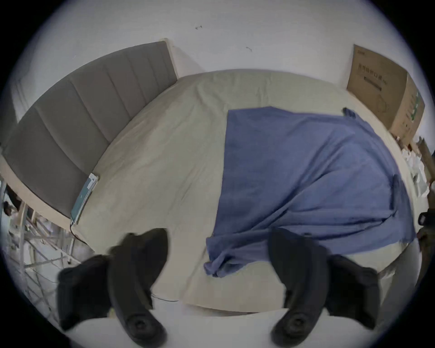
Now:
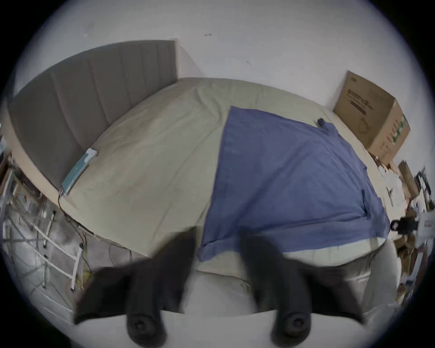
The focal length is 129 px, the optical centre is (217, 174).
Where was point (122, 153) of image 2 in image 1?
[121, 176]
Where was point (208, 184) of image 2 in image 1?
[213, 210]
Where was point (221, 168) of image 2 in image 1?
[228, 186]
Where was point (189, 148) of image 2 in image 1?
[189, 162]
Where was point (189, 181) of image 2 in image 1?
[191, 208]
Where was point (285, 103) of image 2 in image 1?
[296, 87]
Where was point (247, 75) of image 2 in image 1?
[250, 62]
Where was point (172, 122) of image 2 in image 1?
[170, 130]
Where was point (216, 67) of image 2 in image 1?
[215, 60]
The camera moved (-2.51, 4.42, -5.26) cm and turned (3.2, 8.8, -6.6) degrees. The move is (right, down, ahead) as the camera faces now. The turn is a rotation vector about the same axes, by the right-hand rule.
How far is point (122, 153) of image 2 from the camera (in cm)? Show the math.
Match in image 1: (121, 176)
Lens distortion: too large to triangulate
Estimated depth ~ 27.8 cm
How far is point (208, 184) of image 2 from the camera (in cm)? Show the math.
Match in image 1: (213, 210)
Lens distortion: small
With the camera's turn undone = (213, 210) rotated by (-3.2, -8.8, 6.6) degrees = (188, 217)
Shift in y = 217 - 184 = 33 px
Pixels from centre = 217 - 174 = 43 px
Depth = (focal length * move down - pixels from centre * move ahead) / shift = (129 * 4.42 - 43 * (-5.26)) / 33 = (570.18 - (-226.18)) / 33 = 796.36 / 33 = 24.1 cm
